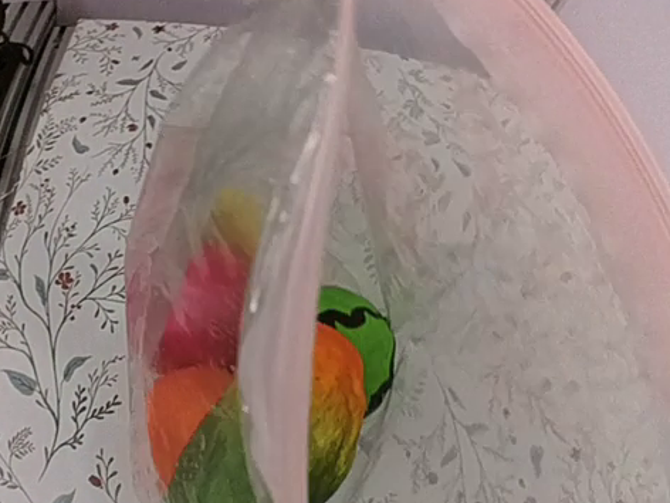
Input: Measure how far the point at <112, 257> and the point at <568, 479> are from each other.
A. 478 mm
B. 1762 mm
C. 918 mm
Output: A
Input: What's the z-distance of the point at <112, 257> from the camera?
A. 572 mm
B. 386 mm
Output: B
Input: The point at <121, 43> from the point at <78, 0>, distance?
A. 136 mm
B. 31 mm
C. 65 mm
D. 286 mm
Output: A
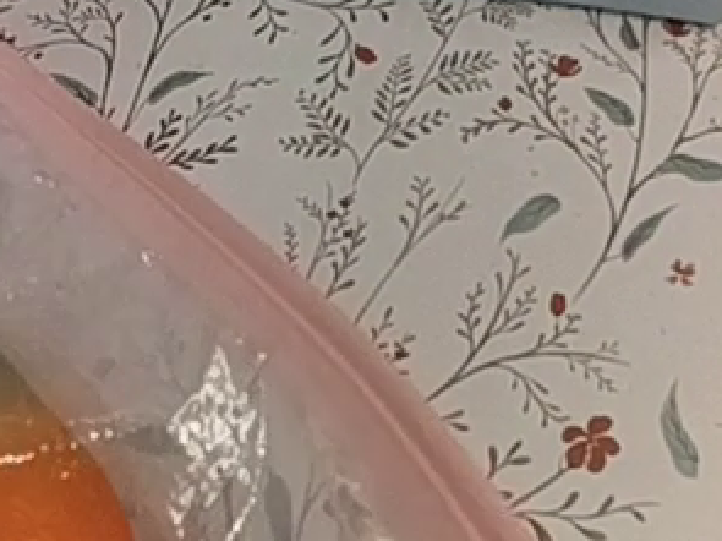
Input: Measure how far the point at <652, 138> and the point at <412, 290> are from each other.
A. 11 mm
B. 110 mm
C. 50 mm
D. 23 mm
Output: B
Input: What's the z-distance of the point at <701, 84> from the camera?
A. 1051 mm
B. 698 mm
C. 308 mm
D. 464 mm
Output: C
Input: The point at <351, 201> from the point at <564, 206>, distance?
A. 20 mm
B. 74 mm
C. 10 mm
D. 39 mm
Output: B
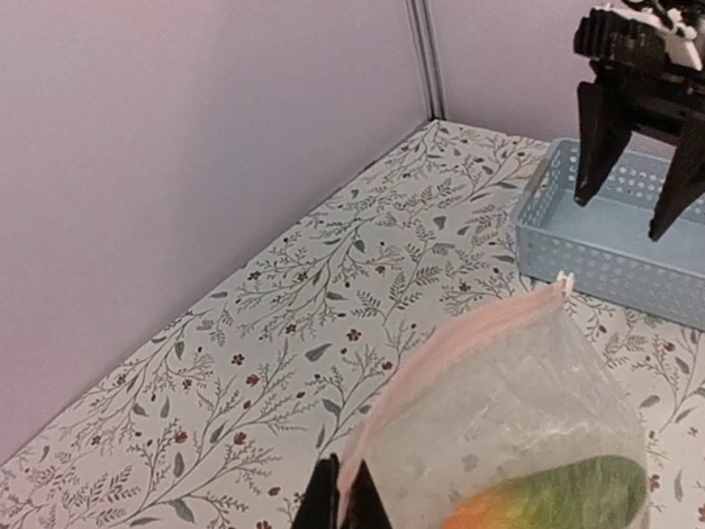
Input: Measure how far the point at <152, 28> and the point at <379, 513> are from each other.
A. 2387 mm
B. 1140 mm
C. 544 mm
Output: C
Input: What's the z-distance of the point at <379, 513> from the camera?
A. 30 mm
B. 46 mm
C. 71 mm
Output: C
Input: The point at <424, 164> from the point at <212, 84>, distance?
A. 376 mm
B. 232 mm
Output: A
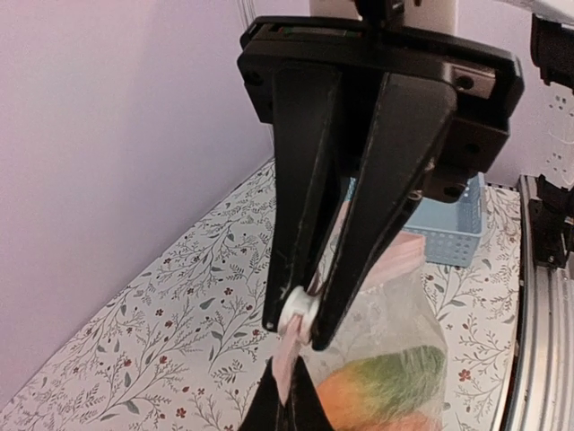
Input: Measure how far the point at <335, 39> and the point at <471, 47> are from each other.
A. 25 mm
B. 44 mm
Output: B
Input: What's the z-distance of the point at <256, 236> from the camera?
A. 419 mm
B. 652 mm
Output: B
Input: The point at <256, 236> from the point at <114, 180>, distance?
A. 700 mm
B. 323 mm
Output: B
